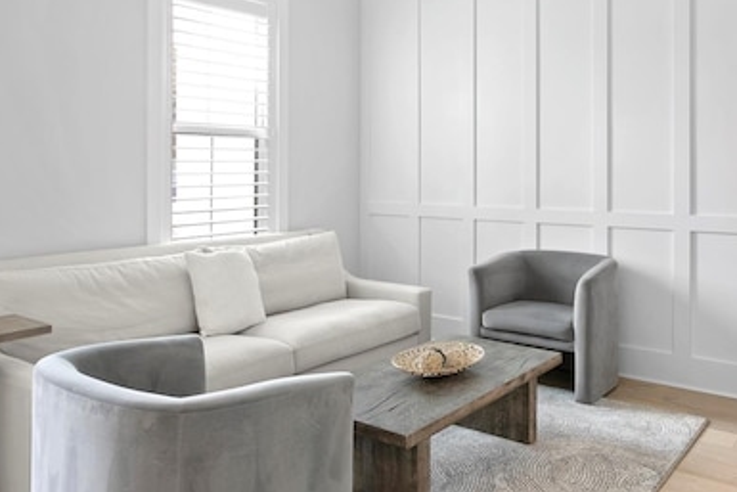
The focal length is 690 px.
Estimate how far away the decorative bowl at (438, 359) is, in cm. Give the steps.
Opposite edges: (391, 363), (484, 356)
Real size: about 38.0 cm
Apparent size = sqrt((484 - 391)^2 + (363 - 356)^2) = 93 px
Depth = focal length * real size / apparent size = 690 * 38.0 / 93 = 281.9 cm
